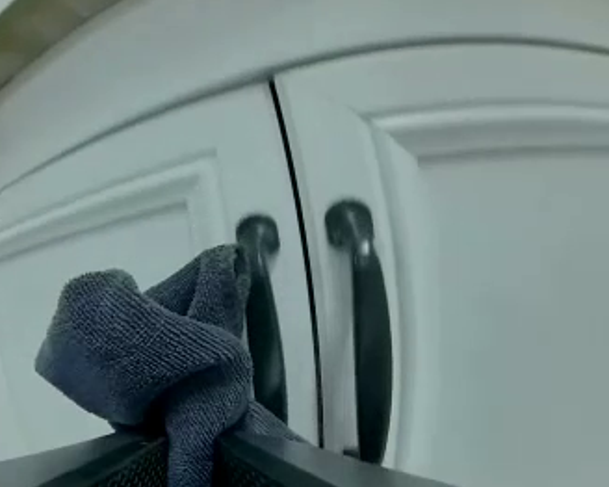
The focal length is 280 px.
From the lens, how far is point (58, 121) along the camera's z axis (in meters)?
0.128

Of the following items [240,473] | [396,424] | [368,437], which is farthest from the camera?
[396,424]

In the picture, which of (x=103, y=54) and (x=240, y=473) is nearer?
(x=240, y=473)

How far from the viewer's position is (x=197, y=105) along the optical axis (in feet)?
0.423

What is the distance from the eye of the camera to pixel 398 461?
122mm

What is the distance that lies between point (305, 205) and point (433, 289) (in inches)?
2.59

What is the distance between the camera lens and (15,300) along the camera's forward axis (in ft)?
0.423

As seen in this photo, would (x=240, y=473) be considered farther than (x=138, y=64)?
No

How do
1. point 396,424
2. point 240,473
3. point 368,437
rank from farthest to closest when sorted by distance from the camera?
point 396,424, point 368,437, point 240,473

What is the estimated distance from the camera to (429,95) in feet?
0.412

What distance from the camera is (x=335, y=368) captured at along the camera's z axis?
0.403ft

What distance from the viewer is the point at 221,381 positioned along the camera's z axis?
83mm

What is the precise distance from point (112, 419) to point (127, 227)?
101 millimetres

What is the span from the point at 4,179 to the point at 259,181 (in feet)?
0.638

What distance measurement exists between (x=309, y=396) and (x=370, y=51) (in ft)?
0.528

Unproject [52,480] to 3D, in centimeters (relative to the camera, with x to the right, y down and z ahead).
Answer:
(-5.3, 5.6, 3.3)

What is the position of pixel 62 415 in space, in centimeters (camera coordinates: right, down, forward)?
(-16.7, 12.7, 12.7)

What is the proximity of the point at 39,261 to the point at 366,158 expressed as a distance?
203 mm

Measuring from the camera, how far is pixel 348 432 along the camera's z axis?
0.121 metres

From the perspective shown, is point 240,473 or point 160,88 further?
point 160,88

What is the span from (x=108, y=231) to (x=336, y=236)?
0.121 metres

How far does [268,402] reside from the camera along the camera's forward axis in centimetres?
10.9

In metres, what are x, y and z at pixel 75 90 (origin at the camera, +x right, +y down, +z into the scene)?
(-0.133, -0.106, 0.128)
